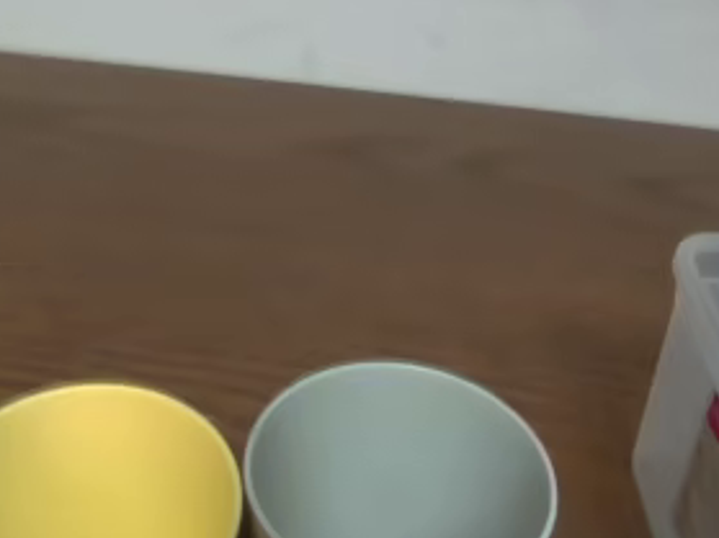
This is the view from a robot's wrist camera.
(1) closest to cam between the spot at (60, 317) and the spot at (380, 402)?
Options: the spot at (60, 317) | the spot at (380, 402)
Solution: the spot at (380, 402)
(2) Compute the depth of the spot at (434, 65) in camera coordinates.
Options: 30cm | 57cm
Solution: 57cm
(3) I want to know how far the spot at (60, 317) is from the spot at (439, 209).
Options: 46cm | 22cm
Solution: 22cm
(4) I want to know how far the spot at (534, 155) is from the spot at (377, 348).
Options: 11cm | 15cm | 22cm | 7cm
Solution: 22cm
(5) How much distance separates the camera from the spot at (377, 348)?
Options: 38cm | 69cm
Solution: 38cm
